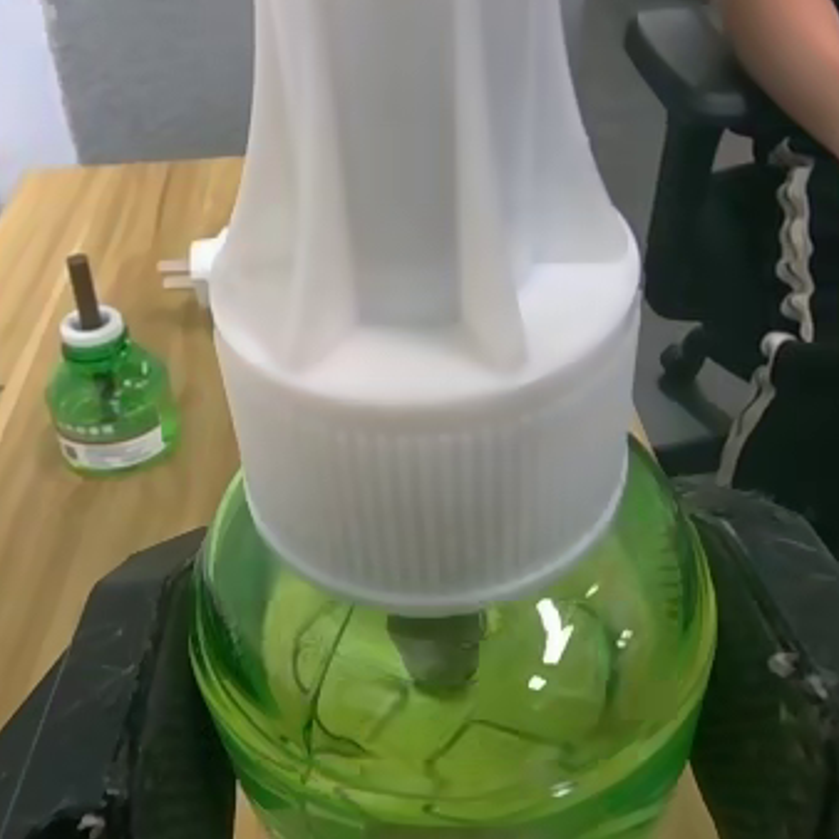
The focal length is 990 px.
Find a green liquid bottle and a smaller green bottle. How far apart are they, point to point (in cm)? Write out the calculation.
Green liquid bottle: at (517, 723), depth ~ 6.9 cm
Smaller green bottle: at (107, 395), depth ~ 32.4 cm
Gap across the image ~ 10.6 cm
Depth gap = 32.4 - 6.9 = 25.5 cm
Distance = sqrt(gap across the image**2 + depth gap**2) = sqrt(10.6**2 + 25.5**2) = 27.6 cm
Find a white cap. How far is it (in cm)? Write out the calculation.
Location: (428, 271)
Edges: (222, 250), (636, 250)
Span in the image = 636 - 222 = 414 px
True span ~ 2.7 cm
Distance = focal length * true span / span in the image = 990 * 2.7 / 414 = 6.5 cm
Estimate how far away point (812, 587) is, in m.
0.073
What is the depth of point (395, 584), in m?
0.064
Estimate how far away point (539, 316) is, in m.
0.061
